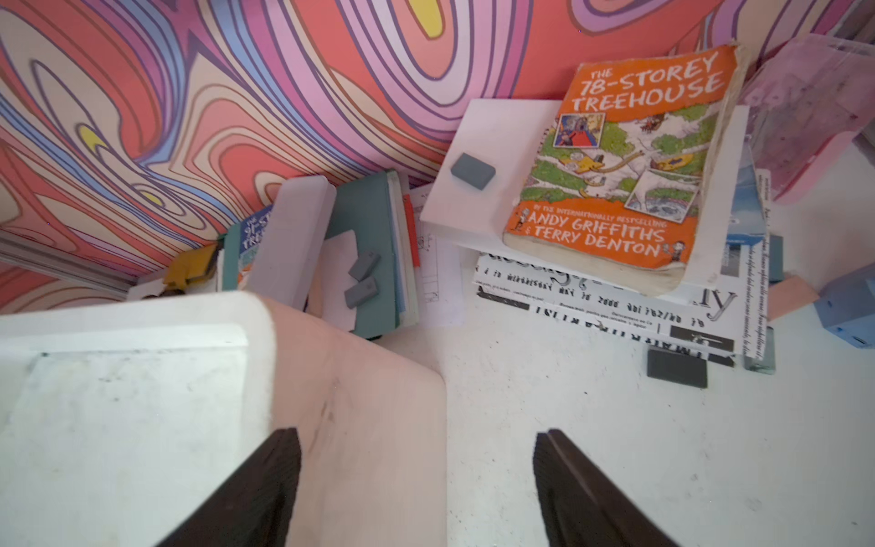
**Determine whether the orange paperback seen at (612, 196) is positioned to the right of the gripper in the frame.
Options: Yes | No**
Yes

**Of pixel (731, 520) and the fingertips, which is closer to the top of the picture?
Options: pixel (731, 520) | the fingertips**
the fingertips

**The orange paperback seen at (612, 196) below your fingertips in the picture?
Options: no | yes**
no

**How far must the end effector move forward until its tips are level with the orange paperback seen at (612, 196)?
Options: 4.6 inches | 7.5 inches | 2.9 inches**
7.5 inches

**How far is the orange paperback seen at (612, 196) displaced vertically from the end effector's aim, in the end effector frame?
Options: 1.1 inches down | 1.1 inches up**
1.1 inches up

